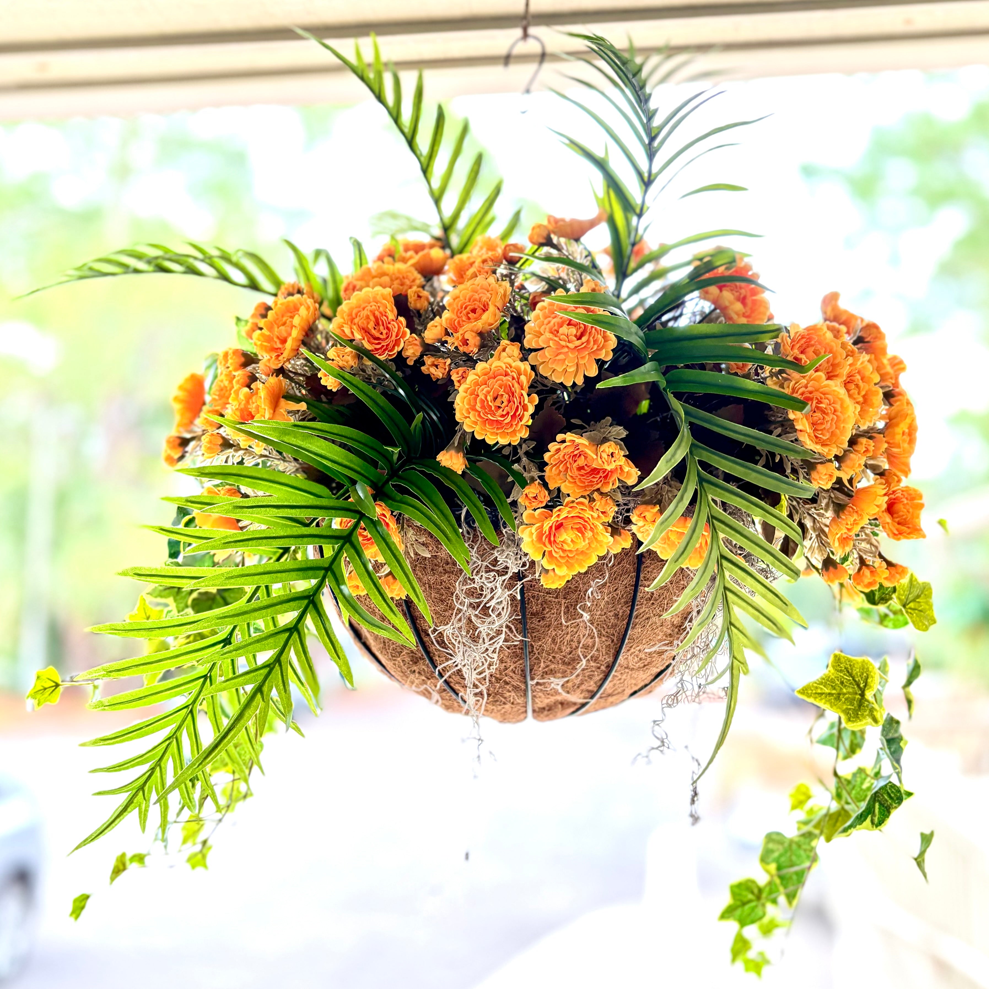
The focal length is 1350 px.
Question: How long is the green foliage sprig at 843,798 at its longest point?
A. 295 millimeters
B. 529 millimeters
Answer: A

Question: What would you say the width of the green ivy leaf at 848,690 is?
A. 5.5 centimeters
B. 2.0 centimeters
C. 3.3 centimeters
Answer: A

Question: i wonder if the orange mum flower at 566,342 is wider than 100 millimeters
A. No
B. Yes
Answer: A

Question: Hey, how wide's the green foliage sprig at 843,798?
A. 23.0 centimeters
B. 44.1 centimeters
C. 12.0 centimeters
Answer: C

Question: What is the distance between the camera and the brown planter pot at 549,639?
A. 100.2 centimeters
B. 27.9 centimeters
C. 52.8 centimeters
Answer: A

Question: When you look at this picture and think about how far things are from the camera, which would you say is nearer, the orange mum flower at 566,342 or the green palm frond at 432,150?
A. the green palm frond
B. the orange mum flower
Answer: B

